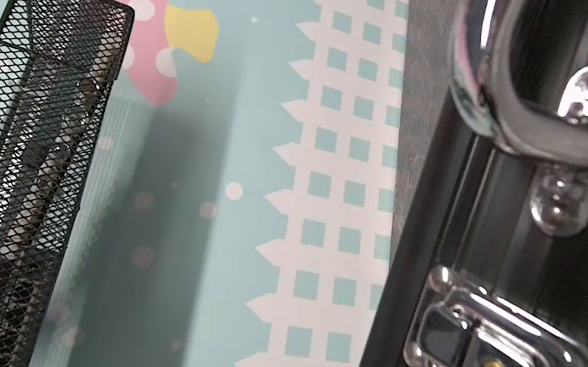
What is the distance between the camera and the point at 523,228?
104 mm

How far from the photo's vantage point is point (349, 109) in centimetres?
63.7

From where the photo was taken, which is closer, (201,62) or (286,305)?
(286,305)

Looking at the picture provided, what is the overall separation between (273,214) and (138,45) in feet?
0.847

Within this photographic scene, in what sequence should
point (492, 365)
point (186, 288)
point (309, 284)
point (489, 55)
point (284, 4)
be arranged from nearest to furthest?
point (489, 55) < point (492, 365) < point (186, 288) < point (309, 284) < point (284, 4)

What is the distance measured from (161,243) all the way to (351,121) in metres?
0.288

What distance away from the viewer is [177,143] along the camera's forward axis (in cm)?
56.4

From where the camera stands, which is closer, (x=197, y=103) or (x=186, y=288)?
(x=186, y=288)

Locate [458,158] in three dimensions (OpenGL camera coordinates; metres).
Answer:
(0.043, 0.006, -0.115)

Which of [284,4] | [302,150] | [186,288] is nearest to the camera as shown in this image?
[186,288]

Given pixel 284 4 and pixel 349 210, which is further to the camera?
pixel 284 4

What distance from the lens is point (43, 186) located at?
36.2 centimetres

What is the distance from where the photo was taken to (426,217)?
12.3cm

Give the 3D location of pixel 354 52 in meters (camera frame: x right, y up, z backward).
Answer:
(0.093, 0.184, -0.660)

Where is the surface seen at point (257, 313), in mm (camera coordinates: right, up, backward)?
(-39, -138, -544)

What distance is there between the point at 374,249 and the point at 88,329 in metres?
0.334

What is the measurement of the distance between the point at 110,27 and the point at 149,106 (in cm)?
16.6

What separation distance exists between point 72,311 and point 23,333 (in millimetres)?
177

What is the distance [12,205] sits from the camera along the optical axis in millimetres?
346

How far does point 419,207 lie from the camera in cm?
12.5

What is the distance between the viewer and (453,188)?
0.383ft

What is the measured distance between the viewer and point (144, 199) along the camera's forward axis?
0.540 meters

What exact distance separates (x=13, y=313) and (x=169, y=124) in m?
0.280
